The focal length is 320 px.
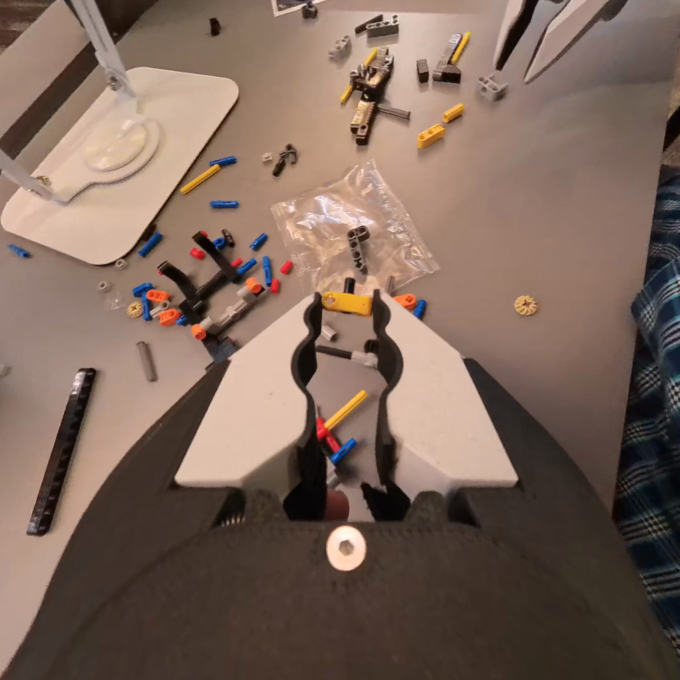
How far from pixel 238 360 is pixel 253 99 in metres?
0.322

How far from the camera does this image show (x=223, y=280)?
0.775ft

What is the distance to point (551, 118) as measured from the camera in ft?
0.760

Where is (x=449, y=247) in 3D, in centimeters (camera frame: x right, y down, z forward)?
(7.6, -6.4, 21.4)

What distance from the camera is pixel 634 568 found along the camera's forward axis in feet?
0.166

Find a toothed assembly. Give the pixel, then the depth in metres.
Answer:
[369,93], 0.265 metres

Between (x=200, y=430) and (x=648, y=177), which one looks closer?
(x=200, y=430)

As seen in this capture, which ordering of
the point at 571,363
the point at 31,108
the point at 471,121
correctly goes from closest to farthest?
the point at 571,363 < the point at 471,121 < the point at 31,108

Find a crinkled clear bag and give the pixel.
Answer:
(351, 234)

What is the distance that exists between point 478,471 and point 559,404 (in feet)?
0.470

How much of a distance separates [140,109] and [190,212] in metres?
0.160

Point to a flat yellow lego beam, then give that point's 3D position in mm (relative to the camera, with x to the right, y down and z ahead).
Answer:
[348,304], at (4, -16, 137)

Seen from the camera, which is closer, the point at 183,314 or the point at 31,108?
the point at 183,314

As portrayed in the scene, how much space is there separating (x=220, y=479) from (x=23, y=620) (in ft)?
0.785

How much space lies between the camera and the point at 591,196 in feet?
0.676

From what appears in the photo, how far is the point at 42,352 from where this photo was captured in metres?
0.250

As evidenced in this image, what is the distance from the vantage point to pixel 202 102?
30.9 cm

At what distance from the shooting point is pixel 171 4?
388 mm

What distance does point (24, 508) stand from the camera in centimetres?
21.2

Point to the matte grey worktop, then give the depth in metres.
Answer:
(544, 203), 0.211 metres

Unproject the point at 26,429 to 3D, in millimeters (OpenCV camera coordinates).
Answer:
(-220, 62, 231)
